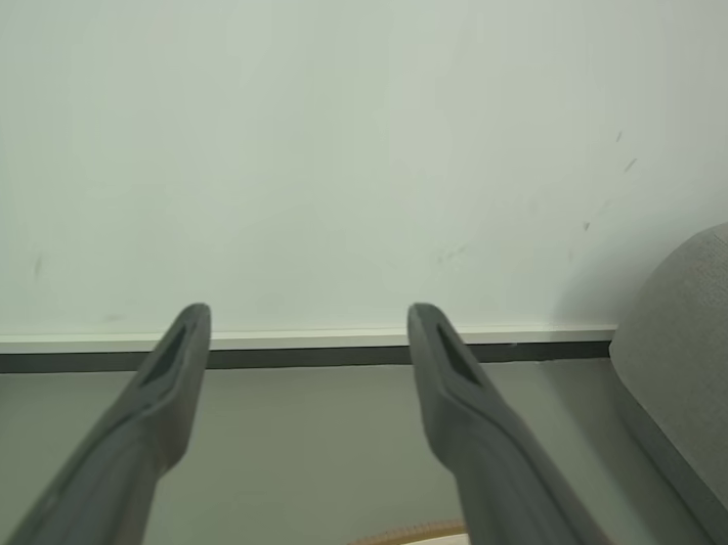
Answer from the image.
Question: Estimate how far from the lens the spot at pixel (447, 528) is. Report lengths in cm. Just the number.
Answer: 43.6

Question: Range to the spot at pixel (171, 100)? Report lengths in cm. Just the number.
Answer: 54.6

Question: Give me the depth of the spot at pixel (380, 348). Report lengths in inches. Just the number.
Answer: 30.9

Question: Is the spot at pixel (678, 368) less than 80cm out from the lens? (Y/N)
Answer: Y

